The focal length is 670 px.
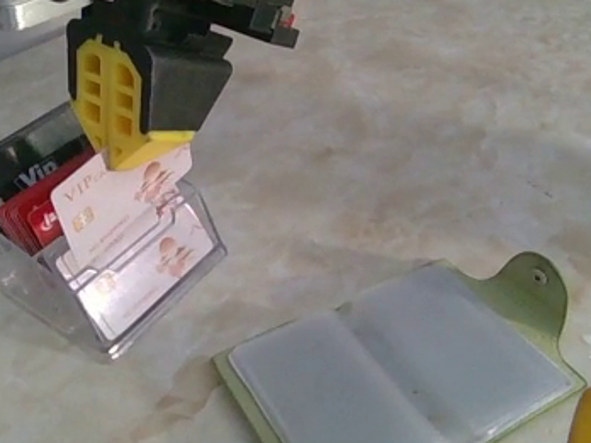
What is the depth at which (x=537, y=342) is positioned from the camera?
0.36 metres

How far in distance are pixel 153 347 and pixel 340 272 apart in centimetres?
11.9

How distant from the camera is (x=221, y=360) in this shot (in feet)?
1.14

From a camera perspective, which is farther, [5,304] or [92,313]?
[5,304]

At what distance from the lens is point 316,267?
1.357 feet

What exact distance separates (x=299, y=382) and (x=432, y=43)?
0.41 meters

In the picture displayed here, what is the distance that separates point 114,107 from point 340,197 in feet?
0.71

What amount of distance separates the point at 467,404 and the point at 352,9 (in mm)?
479

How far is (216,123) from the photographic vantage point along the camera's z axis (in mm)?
536

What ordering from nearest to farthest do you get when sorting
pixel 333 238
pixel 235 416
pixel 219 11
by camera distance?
pixel 219 11 → pixel 235 416 → pixel 333 238

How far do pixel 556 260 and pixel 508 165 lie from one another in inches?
3.78

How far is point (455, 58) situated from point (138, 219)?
0.38 m

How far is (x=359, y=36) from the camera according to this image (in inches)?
25.47

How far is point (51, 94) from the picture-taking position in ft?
1.89

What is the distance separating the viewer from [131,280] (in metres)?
0.37

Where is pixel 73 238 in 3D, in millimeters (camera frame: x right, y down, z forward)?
(-104, 8, 306)

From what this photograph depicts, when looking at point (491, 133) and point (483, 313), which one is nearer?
point (483, 313)

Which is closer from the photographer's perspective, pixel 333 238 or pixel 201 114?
pixel 201 114

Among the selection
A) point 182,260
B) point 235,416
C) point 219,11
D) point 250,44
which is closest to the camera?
point 219,11

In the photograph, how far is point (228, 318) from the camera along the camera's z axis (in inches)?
15.08

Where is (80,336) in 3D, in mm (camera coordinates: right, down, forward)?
(-118, 63, 363)

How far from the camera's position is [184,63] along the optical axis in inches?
10.65

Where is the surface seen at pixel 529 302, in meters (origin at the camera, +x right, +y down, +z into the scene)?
(0.126, 0.044, 0.380)
